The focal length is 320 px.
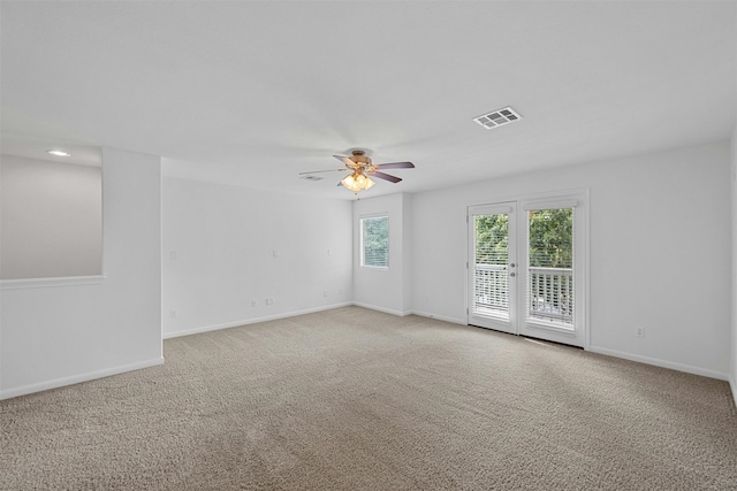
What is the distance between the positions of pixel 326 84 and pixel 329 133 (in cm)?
89

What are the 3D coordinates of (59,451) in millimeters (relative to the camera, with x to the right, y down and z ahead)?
(-2129, 1420, 2172)

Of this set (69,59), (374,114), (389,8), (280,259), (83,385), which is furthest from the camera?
(280,259)

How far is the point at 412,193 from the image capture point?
251 inches

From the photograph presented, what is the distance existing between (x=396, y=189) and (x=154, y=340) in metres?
4.38

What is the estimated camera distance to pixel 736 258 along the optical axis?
2.83 m

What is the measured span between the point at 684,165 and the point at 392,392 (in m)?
4.01

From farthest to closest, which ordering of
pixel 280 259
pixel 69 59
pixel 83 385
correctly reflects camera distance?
pixel 280 259 > pixel 83 385 > pixel 69 59

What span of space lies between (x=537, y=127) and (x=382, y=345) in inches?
128

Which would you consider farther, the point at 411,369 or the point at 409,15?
the point at 411,369

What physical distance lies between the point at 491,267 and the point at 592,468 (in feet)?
11.3

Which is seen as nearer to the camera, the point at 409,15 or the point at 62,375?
the point at 409,15

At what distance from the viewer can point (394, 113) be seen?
8.45 feet

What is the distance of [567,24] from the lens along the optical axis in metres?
1.56

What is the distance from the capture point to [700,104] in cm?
244

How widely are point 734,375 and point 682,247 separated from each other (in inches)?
51.6

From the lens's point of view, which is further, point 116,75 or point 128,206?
point 128,206

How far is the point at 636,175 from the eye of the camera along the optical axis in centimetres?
379

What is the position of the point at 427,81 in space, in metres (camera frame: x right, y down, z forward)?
(0.39, -1.09, 2.08)

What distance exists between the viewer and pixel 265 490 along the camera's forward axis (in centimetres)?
181

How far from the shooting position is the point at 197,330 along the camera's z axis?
16.8 ft

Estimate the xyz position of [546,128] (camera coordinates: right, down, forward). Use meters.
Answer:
(1.64, -1.09, 2.91)

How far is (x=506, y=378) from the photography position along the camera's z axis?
131 inches
